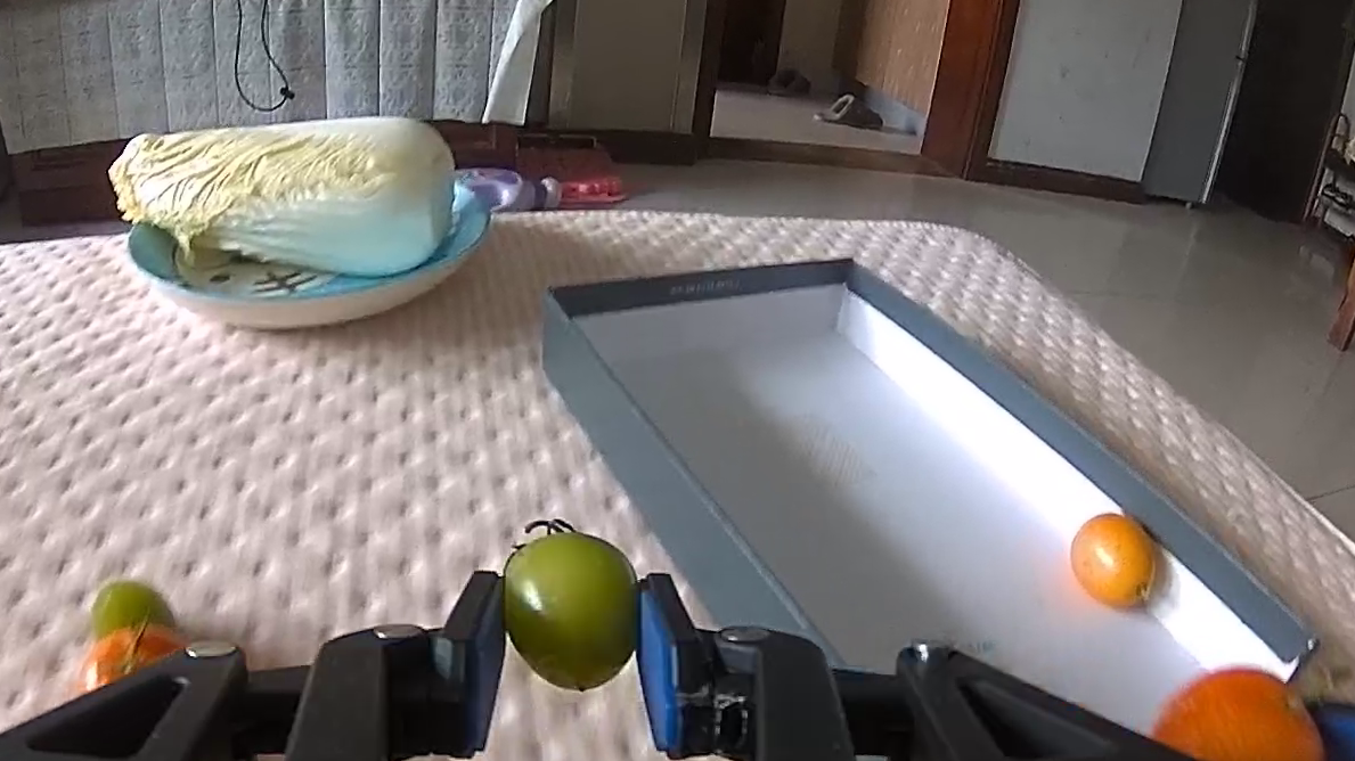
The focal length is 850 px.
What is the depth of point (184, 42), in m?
1.495
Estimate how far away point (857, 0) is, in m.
3.132
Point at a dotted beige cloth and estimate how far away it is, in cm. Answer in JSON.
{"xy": [58, 428], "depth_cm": 32.3}
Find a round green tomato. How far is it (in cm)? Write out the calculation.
Pixel: (571, 588)
Endpoints: (570, 532), (570, 688)
Span in the image = 688 - 532 = 156 px
Actual span ≈ 2.7 cm
Depth = focal length · actual span / span in the image = 850 · 2.7 / 156 = 14.7 cm
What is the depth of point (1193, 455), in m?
0.366
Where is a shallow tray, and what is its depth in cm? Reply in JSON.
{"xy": [849, 480], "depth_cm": 33.1}
